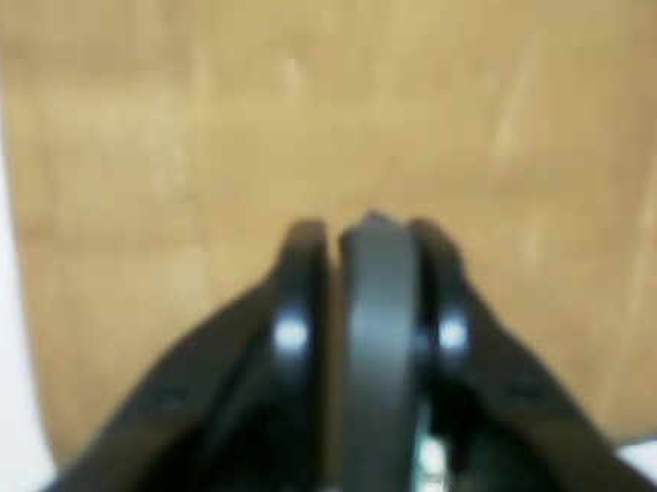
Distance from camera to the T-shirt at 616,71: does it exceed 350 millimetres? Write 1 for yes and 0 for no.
0
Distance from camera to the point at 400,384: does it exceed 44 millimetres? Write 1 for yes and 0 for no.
1
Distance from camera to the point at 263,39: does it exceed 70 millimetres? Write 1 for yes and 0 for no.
1
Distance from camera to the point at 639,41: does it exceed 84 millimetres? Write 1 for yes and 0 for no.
1
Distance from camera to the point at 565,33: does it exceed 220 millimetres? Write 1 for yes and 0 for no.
0
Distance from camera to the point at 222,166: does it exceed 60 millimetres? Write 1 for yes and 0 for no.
1
